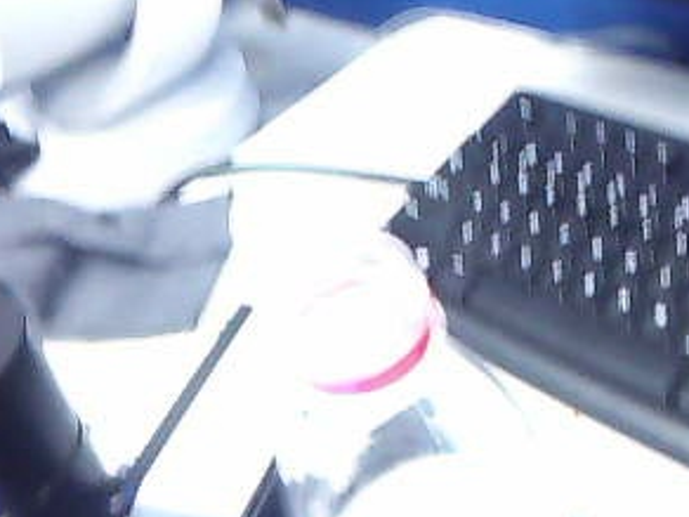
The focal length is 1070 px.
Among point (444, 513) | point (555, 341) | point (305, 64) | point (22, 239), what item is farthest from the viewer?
point (305, 64)

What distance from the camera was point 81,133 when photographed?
0.725m

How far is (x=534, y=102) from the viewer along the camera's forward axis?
564 millimetres

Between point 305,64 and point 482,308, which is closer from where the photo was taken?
point 482,308

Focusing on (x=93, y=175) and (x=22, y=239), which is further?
(x=93, y=175)

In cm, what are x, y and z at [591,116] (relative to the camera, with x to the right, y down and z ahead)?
(12.6, -7.3, 54.0)

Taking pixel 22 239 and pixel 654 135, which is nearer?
pixel 654 135

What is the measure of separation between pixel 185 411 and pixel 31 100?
0.535 m

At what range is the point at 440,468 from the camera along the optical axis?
211 mm

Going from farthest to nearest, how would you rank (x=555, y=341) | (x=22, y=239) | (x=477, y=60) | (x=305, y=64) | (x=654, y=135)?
(x=305, y=64) > (x=477, y=60) > (x=22, y=239) > (x=654, y=135) > (x=555, y=341)

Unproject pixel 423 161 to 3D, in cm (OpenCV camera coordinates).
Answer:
(4.5, -5.5, 61.1)

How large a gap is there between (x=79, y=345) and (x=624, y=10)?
14.10 inches

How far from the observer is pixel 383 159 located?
62.3 cm

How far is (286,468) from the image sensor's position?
22.4 cm

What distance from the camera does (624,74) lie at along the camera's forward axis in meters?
0.620

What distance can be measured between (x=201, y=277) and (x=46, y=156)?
0.197 meters

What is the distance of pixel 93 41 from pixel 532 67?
0.268 meters

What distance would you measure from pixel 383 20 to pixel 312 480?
0.632 m

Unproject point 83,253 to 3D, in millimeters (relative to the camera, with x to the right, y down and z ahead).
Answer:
(-137, -3, 598)

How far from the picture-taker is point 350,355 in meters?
0.201

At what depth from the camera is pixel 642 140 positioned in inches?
20.24

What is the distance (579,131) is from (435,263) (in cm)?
10.4

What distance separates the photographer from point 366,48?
2.666 feet
